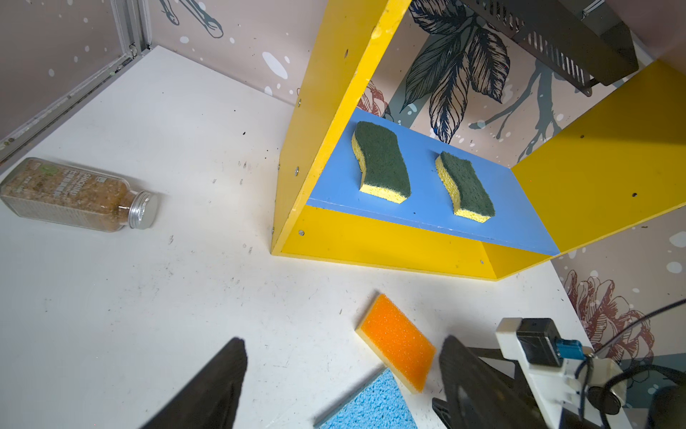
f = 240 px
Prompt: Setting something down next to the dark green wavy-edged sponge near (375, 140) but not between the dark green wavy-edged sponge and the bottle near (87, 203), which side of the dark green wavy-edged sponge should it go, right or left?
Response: right

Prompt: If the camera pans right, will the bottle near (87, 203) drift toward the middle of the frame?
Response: no

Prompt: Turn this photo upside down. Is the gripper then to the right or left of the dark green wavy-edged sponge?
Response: right

